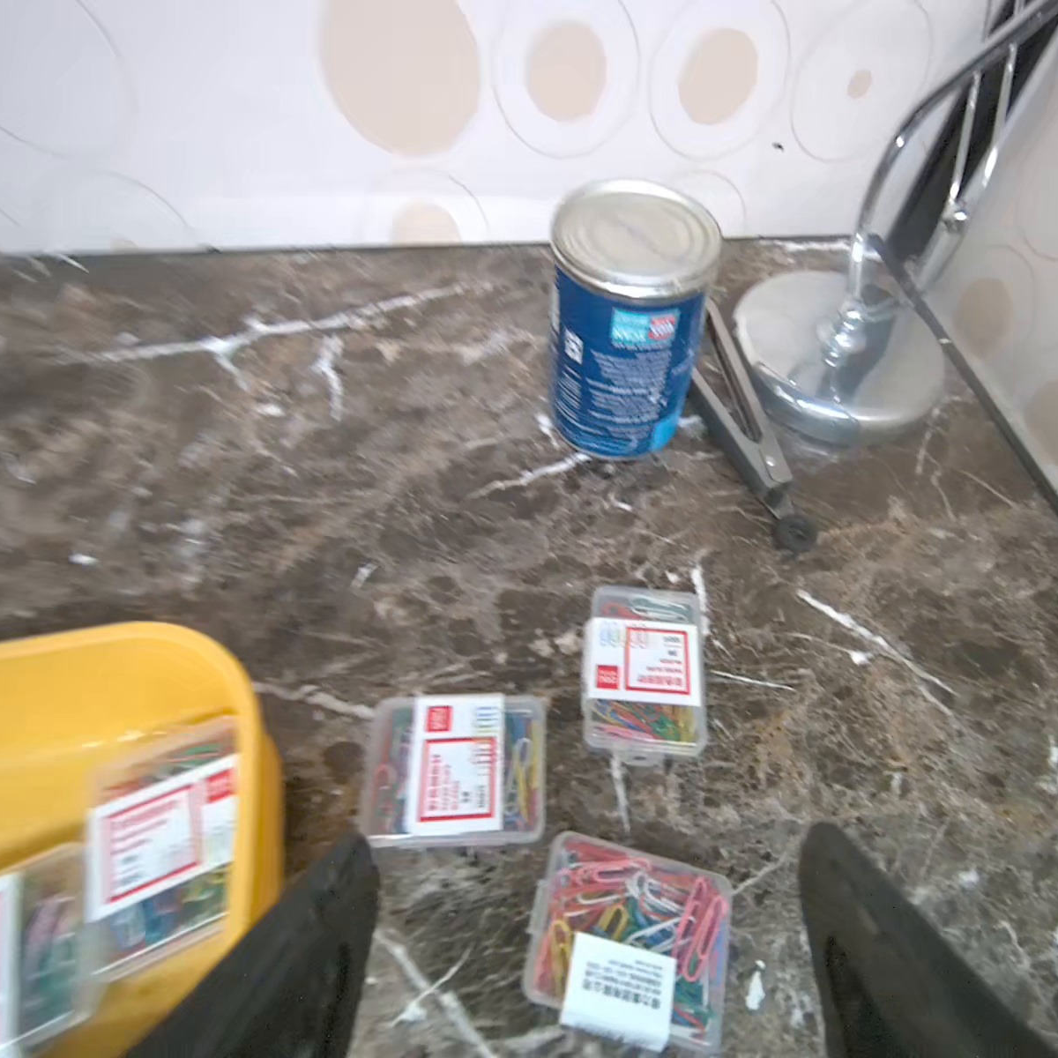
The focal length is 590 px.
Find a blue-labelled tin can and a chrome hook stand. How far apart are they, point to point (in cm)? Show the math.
Blue-labelled tin can: at (633, 240), depth ≈ 28.4 cm
Chrome hook stand: at (815, 321), depth ≈ 40.6 cm
Offset in the image plane ≈ 13.5 cm
Depth offset = 40.6 - 28.4 = 12.2 cm
Straight-line distance = √(offset in the image plane² + depth offset²) = √(13.5² + 12.2²) = 18.2 cm
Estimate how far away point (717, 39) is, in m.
0.416
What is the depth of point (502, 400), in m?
0.374
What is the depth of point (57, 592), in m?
0.284
